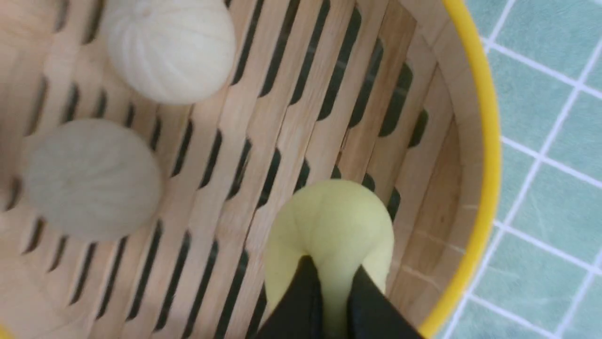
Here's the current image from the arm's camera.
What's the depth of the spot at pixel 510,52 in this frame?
222 millimeters

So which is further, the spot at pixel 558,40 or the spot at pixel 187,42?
The spot at pixel 558,40

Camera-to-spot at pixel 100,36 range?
198 millimeters

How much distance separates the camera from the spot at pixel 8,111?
191 millimeters

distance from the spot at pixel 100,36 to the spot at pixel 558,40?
225 millimeters

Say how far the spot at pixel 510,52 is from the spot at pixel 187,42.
161 millimeters

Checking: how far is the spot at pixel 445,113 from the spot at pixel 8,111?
195 millimeters

